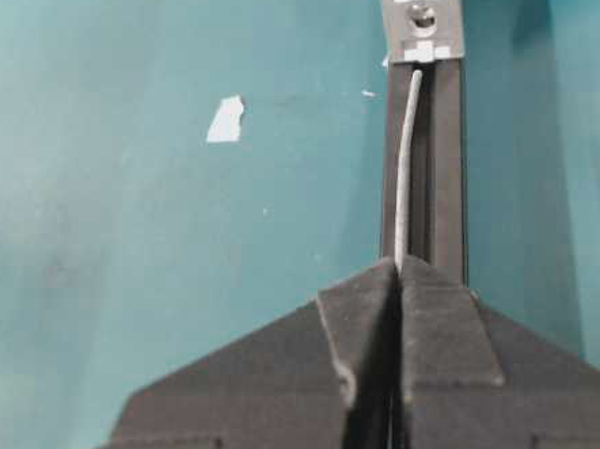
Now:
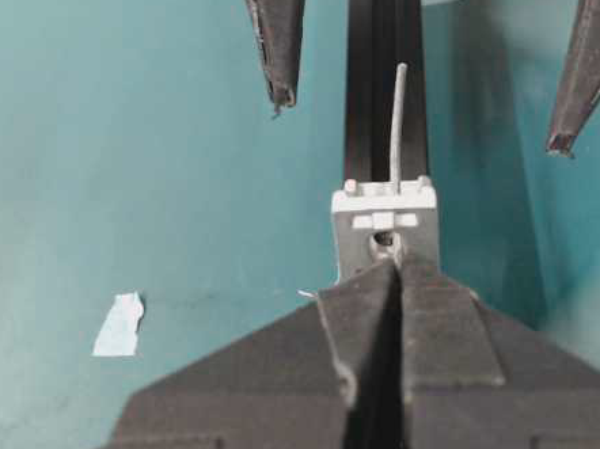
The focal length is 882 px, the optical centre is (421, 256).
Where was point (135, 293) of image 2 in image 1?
[236, 97]
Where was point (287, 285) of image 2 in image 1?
[353, 88]
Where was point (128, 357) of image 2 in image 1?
[234, 142]
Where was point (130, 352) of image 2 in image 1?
[236, 138]
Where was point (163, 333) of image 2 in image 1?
[259, 125]
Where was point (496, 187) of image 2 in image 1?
[524, 10]
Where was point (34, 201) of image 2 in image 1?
[156, 36]
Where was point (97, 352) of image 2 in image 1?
[209, 139]
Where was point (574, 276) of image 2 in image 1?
[586, 73]
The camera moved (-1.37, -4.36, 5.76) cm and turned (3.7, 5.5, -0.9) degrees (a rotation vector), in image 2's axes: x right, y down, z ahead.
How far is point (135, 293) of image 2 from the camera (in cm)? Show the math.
In image 1: (236, 97)
Lens distortion: small
Corrected for the turn = (236, 97) rotated by (-3.7, -5.5, 0.9) degrees = (150, 148)
Shift in y = 148 - 293 = -145 px
Pixels from centre = 148 - 256 = -108 px
Depth = (focal length · move down - pixels from centre · move ahead) / shift = (882 · (-4.36) - (-108) · 5.76) / (-145) = (-3845.52 - (-622.08)) / (-145) = -3223.44 / (-145) = 22.2 cm
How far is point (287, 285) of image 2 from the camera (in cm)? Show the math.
In image 1: (353, 88)
Lens distortion: small
Corrected for the turn = (353, 88) rotated by (-3.7, -5.5, 0.9) degrees = (270, 143)
Shift in y = 143 - 285 = -142 px
Pixels from centre = 143 - 256 = -113 px
Depth = (focal length · move down - pixels from centre · move ahead) / shift = (882 · (-4.36) - (-113) · 5.76) / (-142) = (-3845.52 - (-650.88)) / (-142) = -3194.64 / (-142) = 22.5 cm
